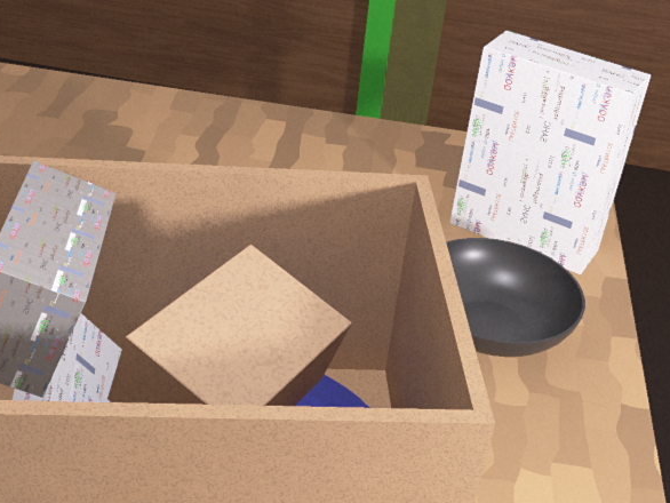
**Question:** distance from camera to the box near x=232, y=341?
**Answer:** 70.5 centimetres

**Question:** What is the distance between the camera and the point at x=524, y=62?
**Answer:** 107.2 centimetres

**Question:** Tell me the distance from the camera to the point at x=579, y=161.
**Answer:** 109.2 centimetres

